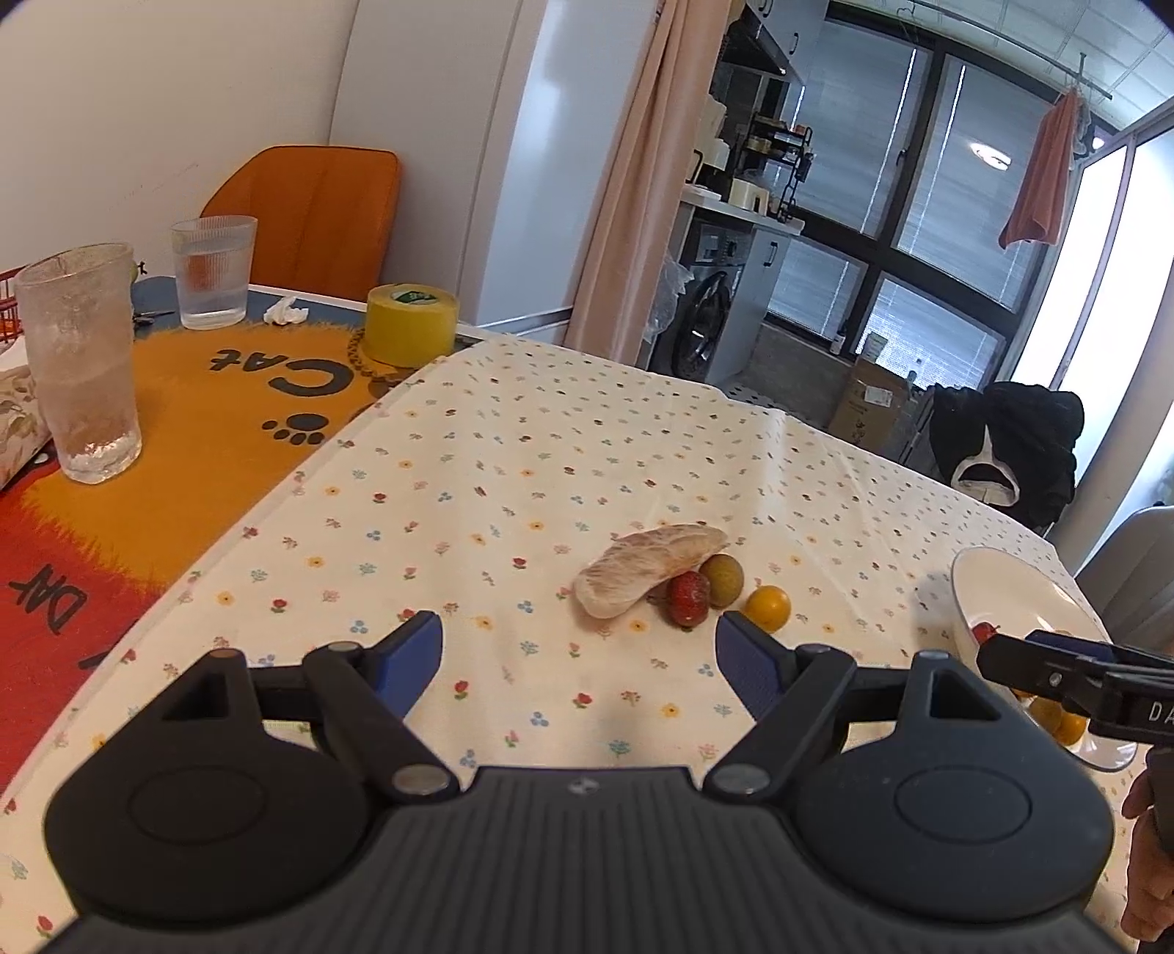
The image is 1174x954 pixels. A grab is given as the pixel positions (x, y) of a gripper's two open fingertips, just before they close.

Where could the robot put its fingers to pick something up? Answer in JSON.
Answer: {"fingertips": [[619, 535], [674, 642]]}

